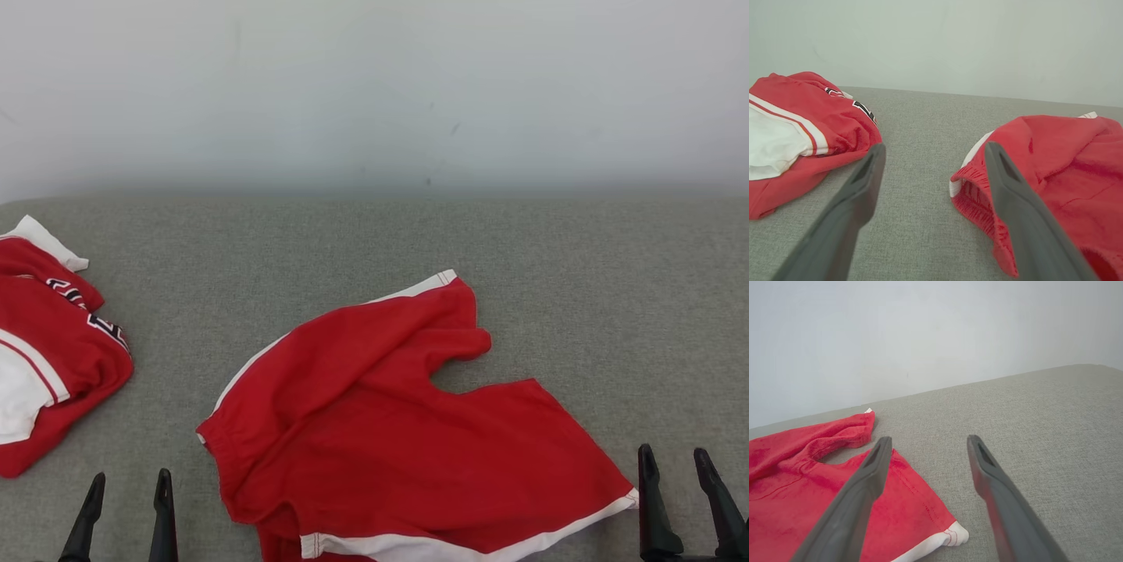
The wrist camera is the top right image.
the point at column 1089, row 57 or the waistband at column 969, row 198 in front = waistband at column 969, row 198
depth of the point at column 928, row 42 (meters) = 0.598
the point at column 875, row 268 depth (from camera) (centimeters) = 18.5
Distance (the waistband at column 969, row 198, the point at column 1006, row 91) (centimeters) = 49.5
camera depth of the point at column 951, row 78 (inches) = 25.3
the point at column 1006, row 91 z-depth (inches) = 25.8
